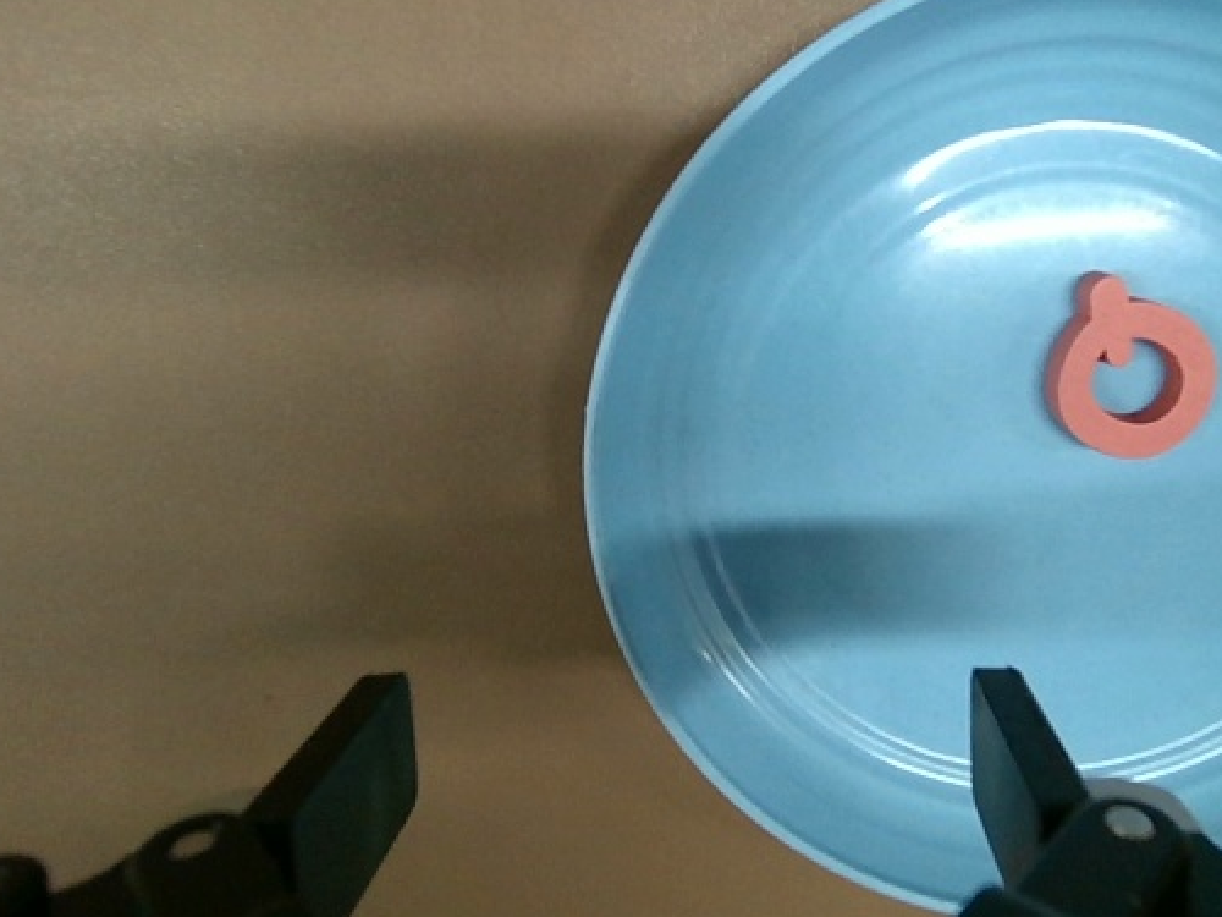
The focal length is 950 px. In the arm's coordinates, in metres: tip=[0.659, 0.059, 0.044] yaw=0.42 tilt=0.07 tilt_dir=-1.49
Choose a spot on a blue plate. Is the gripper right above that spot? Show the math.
Blue plate: pixel (775, 556)
Spot straight below the gripper: (706, 591)
Error right in the picture ≈ 0.015 m
Error up in the picture ≈ 0.004 m
Picture right, in the arm's axes = (cos(yaw), sin(yaw)) = (cos(0.42), sin(0.42)) = (0.913, 0.408)
Picture up, in the arm's axes = (-sin(yaw), cos(yaw)) = (-0.408, 0.913)
Move = error right × picture right + error up × picture up = 0.015 × (0.913, 0.408) + 0.004 × (-0.408, 0.913) = (0.012, 0.010) m
Goal = tip + move = (0.659, 0.059) + (0.012, 0.010) = (0.671, 0.069) m
Distance to move = √(0.012² + 0.010²) = 0.016 m
Lined up (within 0.02 m)? 0.016 < 0.02, so yes
